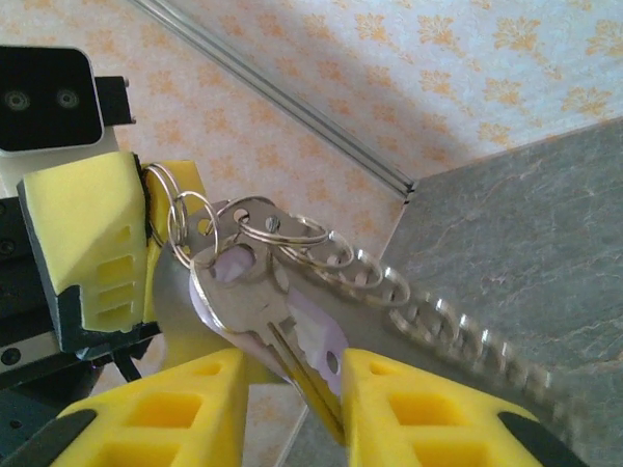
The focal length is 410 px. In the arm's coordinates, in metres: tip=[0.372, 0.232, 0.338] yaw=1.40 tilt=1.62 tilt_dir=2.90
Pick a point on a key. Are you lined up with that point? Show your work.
Key: pixel (244, 291)
Going straight down, the gripper lands at: (296, 367)
Gap right in the image ≈ 0.006 m (measured in the arm's xy plane; from this camera angle, the point appears left of the landing spot)
Gap up in the image ≈ 0.006 m
Image right, in the arm's axes = (cos(yaw), sin(yaw)) = (cos(1.40), sin(1.40)) = (0.170, 0.985)
Image up, in the arm's axes = (-sin(yaw), cos(yaw)) = (-0.985, 0.170)
Move = gap right · image right + gap up · image up = 0.006 · (0.170, 0.985) + 0.006 · (-0.985, 0.170) = (-0.005, 0.007) m
New position = tip + move = (0.372, 0.232) + (-0.005, 0.007) = (0.367, 0.239) m
Length of the move = √((-0.005)² + 0.007²) = 0.009 m
Lined up (within 0.02 m)? 0.009 < 0.02, so yes
